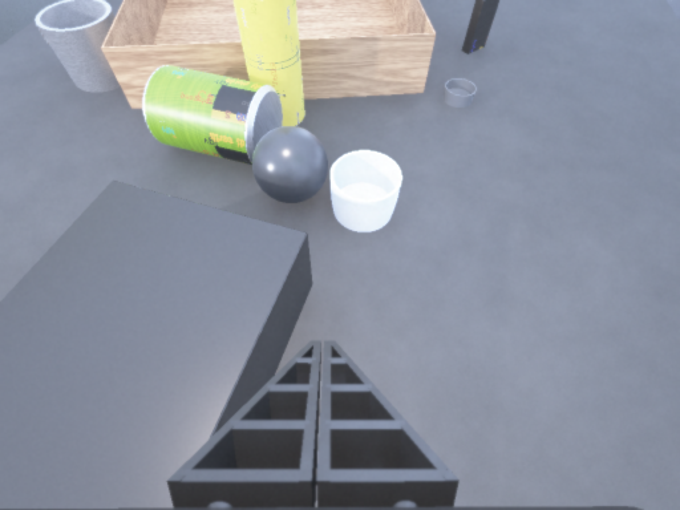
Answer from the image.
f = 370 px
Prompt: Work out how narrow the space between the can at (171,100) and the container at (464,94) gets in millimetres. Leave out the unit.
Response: 195

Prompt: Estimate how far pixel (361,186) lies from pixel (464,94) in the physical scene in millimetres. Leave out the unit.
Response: 200

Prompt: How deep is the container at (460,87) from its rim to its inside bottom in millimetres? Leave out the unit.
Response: 12

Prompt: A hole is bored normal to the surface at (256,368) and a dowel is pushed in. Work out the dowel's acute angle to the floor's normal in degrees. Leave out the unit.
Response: 90

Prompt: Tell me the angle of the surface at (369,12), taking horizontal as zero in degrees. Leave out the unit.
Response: 0

